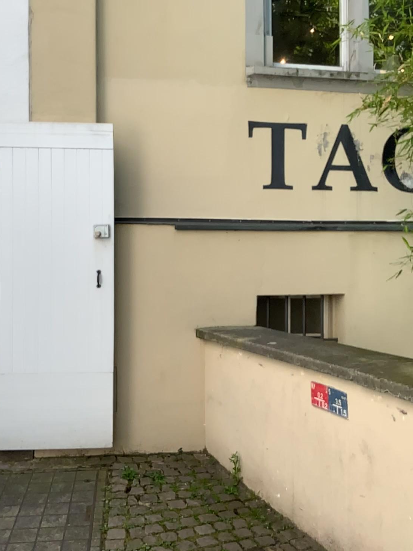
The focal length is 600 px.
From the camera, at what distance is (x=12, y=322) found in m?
3.79

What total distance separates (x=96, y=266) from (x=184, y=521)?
5.23 feet

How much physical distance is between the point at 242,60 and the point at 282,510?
2.97 m

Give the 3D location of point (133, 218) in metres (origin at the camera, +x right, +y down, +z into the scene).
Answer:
(-0.49, -0.39, 4.05)

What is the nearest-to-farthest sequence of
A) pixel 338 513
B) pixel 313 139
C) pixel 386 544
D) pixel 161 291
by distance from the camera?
pixel 386 544, pixel 338 513, pixel 161 291, pixel 313 139

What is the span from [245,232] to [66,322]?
1359 millimetres

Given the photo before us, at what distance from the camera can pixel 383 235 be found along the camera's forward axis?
4.42m

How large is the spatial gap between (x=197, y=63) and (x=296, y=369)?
2.34 m

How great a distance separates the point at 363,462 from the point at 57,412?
6.69ft

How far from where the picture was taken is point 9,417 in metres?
3.83

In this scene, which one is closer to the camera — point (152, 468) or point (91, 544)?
point (91, 544)

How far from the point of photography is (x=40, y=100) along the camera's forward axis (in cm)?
384

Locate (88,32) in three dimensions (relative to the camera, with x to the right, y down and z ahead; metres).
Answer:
(-0.78, -1.61, 3.93)

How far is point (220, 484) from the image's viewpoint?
3.57 meters

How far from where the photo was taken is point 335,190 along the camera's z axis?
14.5ft

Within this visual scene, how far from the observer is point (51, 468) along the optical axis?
3.77 metres

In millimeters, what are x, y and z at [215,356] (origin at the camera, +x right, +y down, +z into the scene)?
(56, 532, 4001)

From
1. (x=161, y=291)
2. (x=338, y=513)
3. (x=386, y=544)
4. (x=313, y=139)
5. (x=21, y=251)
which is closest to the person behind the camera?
(x=386, y=544)

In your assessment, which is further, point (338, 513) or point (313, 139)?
point (313, 139)

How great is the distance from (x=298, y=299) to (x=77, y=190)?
172 centimetres

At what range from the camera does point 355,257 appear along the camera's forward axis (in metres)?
4.36

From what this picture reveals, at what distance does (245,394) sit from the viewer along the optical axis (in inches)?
141

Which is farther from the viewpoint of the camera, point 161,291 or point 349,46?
point 349,46
